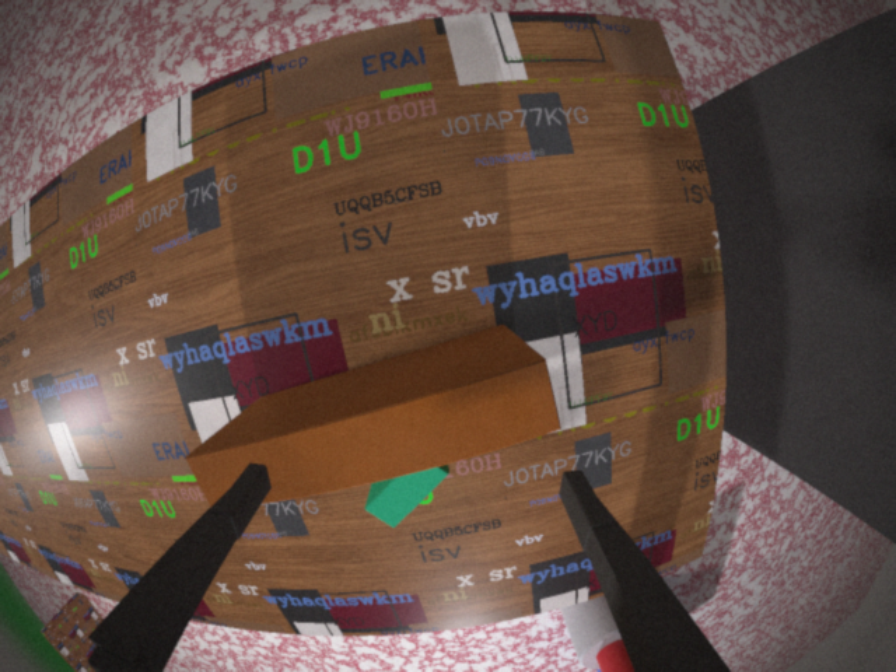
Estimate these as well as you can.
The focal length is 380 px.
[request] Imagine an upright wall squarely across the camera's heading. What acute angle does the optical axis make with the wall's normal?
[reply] 80°.
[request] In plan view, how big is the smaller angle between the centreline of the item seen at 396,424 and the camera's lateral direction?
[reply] 17°.
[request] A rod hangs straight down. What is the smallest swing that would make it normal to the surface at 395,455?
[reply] 0°.
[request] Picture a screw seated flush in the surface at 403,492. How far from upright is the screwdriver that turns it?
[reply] 0°.
